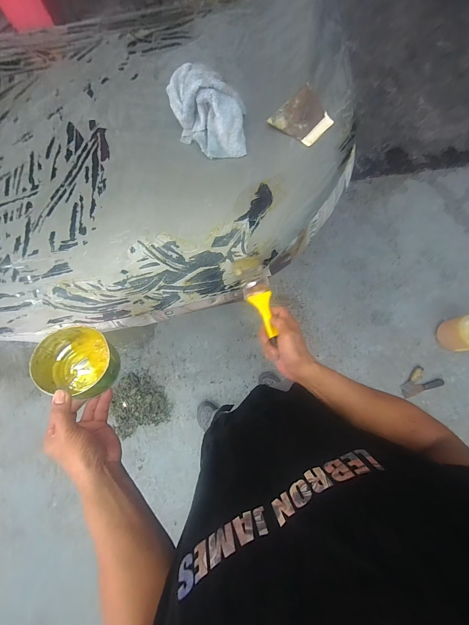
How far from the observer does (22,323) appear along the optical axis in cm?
53.6

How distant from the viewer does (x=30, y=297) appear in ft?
1.685

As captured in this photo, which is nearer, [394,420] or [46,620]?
[394,420]

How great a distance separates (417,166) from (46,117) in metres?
1.940

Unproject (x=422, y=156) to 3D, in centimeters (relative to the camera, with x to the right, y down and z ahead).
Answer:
(118.6, -98.3, 162.3)

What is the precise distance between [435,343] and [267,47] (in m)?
1.463

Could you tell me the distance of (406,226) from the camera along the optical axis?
4.958ft

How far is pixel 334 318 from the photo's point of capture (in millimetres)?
1410

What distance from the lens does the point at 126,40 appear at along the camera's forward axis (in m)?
0.626

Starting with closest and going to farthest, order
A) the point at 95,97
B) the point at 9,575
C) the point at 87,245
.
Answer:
1. the point at 87,245
2. the point at 95,97
3. the point at 9,575

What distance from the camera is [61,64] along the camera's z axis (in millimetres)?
617

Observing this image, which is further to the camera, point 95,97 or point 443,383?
point 443,383

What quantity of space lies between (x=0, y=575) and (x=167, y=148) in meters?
2.047

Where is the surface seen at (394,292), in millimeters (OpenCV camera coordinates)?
(901, -113, 1453)

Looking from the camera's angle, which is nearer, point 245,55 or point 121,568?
point 121,568

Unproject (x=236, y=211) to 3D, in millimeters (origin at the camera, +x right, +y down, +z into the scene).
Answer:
(4, -202, 514)

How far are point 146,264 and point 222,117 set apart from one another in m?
0.318

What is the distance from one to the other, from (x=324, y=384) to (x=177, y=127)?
588 millimetres

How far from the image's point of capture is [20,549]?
1304 mm

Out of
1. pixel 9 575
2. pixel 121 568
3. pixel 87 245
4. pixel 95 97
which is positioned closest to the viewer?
pixel 121 568

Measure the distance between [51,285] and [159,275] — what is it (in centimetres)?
21.4

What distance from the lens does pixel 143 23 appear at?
2.119ft

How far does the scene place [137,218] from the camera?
0.511 metres
